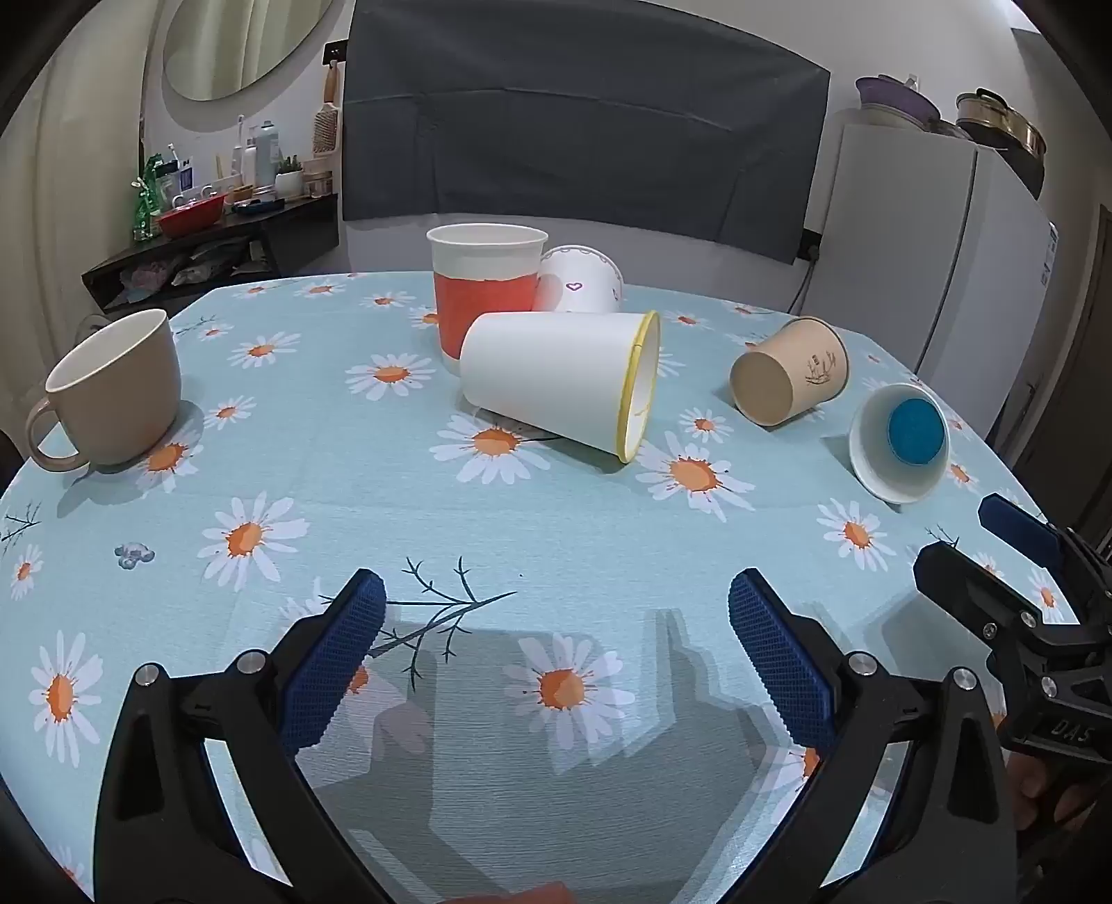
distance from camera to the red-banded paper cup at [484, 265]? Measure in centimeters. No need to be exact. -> 21 centimeters
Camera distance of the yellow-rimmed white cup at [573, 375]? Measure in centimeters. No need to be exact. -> 18 centimeters
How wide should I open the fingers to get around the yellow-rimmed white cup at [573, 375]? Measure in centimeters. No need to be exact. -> 6 centimeters
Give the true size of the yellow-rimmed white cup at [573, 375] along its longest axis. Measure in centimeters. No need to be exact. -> 11 centimeters
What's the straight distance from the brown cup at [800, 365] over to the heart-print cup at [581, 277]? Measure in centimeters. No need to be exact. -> 16 centimeters
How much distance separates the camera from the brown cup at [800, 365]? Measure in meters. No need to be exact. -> 0.24 meters
